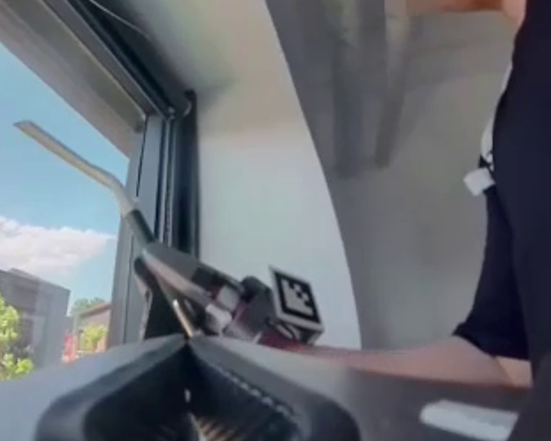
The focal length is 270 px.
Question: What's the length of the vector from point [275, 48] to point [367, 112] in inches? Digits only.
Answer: 27.3

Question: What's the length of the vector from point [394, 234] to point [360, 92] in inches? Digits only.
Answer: 28.2

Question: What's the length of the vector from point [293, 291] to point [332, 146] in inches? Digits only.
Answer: 46.4

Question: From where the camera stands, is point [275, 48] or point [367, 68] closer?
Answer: point [275, 48]

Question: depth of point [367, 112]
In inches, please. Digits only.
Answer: 46.0

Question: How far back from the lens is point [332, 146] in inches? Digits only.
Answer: 53.0

